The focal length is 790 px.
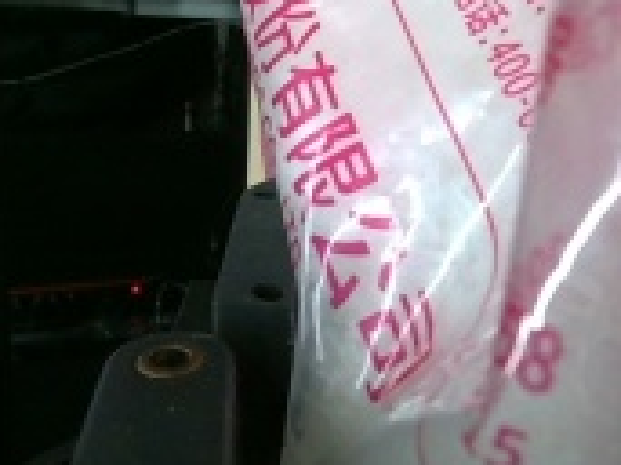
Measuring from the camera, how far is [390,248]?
0.07 metres

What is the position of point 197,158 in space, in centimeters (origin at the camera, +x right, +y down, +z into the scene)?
(-26.2, -17.5, 187.5)

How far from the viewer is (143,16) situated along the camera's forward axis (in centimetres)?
177.2

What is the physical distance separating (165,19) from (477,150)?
1805 millimetres

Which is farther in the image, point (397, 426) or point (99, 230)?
point (99, 230)

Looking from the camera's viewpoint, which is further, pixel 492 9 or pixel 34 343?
pixel 34 343

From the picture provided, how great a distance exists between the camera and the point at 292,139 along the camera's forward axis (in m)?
0.07

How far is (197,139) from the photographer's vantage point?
186.3cm

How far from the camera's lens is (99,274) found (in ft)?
6.19

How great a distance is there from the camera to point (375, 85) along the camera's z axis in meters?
0.07

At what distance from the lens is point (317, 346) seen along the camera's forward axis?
70 mm

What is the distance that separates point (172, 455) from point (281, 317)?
0.75 inches

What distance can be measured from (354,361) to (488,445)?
0.01 metres

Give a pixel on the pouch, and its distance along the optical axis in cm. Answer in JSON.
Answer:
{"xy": [597, 227], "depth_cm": 5.7}

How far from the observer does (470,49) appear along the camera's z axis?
66 millimetres

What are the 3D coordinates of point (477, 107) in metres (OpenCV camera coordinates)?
(0.014, -0.010, 0.065)

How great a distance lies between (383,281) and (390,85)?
0.02 metres
